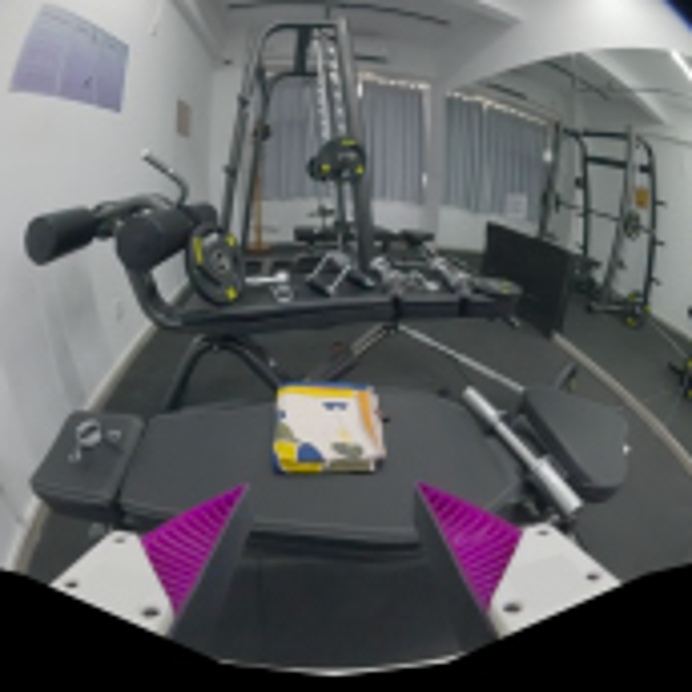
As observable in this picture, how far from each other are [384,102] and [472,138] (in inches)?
56.55

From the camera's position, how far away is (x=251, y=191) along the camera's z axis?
11.225 feet

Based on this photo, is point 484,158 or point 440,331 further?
point 484,158

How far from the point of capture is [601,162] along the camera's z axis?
331.2cm

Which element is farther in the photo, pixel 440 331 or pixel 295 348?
pixel 440 331

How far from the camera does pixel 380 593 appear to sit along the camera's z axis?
0.786 m

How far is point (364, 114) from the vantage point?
13.371 ft

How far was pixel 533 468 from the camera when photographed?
599 millimetres

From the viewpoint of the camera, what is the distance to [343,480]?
529 millimetres

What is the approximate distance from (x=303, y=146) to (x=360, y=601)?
4776 mm

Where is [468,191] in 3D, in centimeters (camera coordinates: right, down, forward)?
(187.6, -236.1, 476.6)

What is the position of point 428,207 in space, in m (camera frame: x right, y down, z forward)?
(1.197, -2.004, 4.717)

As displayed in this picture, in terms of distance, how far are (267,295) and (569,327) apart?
277.8 cm

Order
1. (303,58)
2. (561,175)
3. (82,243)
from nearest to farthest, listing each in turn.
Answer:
(82,243) < (303,58) < (561,175)

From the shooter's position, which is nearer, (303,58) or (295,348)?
(295,348)

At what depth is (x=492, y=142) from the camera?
441.3 cm

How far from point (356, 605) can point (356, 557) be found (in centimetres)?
48.4

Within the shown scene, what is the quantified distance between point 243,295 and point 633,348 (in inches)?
130.07

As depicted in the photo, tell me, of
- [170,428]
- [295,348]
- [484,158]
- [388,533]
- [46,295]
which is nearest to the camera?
[388,533]

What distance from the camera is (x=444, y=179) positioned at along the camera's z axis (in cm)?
462.4

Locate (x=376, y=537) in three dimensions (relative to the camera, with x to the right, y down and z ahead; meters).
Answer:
(0.044, 0.264, 0.436)

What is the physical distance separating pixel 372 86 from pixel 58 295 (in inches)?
182.88

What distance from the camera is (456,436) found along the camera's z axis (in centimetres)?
63.9
